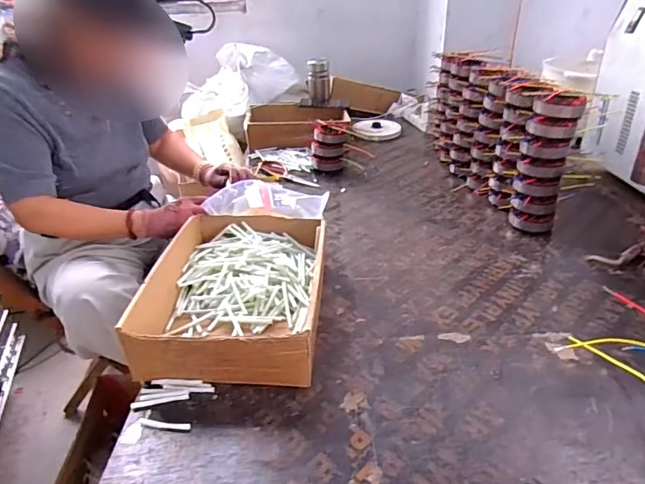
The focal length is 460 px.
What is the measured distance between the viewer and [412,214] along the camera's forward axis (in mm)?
1012

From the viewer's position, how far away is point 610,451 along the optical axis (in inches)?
19.99

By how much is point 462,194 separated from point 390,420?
69.2cm

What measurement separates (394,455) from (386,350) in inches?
6.49

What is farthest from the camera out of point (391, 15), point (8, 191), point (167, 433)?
point (391, 15)

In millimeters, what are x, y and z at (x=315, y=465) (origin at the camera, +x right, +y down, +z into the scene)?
(-8, 243, 500)

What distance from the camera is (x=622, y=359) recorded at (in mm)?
620

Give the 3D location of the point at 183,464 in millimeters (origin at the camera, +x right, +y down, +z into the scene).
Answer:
(-152, 244, 506)

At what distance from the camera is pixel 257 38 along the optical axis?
1942 mm

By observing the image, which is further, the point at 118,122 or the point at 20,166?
the point at 118,122

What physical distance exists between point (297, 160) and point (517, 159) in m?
0.58

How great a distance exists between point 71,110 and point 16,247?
1.170 ft

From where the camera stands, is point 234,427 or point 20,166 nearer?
point 234,427

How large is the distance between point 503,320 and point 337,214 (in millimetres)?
436

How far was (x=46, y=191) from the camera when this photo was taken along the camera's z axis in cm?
89.5

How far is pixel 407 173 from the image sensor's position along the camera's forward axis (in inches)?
47.43

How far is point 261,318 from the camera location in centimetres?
69.2

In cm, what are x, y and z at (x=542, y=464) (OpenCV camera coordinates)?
(24.2, 24.5, 50.2)

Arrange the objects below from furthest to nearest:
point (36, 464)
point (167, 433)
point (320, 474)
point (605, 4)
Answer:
point (605, 4) > point (36, 464) > point (167, 433) > point (320, 474)

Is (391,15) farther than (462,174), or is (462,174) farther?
(391,15)

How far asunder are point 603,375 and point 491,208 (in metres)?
0.49

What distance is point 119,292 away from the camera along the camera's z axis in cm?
82.3

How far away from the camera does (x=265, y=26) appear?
6.351 feet
